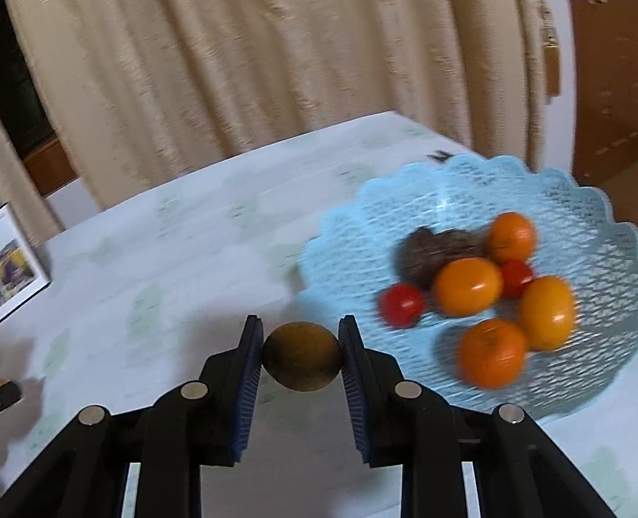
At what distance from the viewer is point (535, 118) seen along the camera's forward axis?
2.432 ft

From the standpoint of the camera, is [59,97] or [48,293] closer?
[48,293]

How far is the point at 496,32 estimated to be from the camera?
60.4cm

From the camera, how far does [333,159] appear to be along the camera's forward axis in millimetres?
434

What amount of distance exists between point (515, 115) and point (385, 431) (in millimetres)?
932

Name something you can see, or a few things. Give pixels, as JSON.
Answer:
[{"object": "light-blue lattice basket", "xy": [597, 231]}, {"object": "brown wooden door", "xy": [608, 43]}]

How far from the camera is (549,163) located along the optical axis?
3.589 feet

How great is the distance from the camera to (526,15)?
22.47 inches

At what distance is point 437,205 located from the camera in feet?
0.855

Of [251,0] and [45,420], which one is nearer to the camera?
[45,420]

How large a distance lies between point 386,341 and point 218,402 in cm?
14.1

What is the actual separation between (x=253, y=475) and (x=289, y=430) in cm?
3.5

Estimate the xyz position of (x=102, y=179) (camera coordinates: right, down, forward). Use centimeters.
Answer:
(-47.0, -17.1, 62.6)

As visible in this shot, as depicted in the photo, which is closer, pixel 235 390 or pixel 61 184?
pixel 235 390

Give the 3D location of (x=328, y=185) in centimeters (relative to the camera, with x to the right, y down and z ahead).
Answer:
(1.1, -8.4, 38.6)

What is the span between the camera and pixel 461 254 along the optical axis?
21.3cm

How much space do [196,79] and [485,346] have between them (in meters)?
0.724

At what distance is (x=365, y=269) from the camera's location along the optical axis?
0.237 metres
